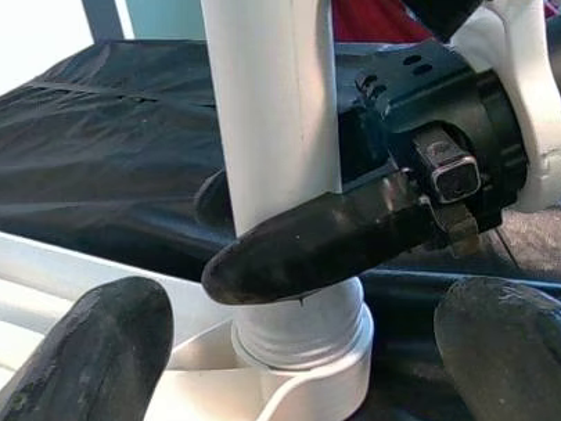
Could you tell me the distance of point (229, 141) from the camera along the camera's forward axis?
18.5 cm

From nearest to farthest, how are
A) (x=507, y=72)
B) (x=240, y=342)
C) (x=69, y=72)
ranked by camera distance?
(x=507, y=72)
(x=240, y=342)
(x=69, y=72)

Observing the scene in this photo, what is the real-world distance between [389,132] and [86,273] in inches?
6.81

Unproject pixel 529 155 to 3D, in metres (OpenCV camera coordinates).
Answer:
(0.070, -0.015, 0.164)

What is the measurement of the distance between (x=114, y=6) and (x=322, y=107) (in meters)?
0.706

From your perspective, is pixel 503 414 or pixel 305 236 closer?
pixel 503 414

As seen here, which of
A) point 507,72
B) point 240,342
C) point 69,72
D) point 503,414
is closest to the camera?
point 503,414

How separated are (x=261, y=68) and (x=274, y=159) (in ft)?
0.091

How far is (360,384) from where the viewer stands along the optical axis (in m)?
0.219

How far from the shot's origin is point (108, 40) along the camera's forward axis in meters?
0.763

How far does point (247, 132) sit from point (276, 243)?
36 millimetres

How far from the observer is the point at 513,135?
163 millimetres

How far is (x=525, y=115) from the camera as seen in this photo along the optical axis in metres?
0.160

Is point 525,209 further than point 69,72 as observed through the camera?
No

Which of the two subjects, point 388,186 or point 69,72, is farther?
point 69,72

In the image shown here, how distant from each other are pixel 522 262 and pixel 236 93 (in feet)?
0.594

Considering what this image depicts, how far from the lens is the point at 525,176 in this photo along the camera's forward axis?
0.551ft

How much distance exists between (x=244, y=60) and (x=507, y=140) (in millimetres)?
79

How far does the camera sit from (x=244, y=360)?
0.220 meters

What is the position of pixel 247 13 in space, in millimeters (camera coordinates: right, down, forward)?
(-10, -56, 165)

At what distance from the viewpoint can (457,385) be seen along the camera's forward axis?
0.319 feet

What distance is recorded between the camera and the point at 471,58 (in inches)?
6.59

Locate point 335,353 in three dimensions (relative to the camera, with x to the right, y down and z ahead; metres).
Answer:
(0.021, 0.054, 0.210)
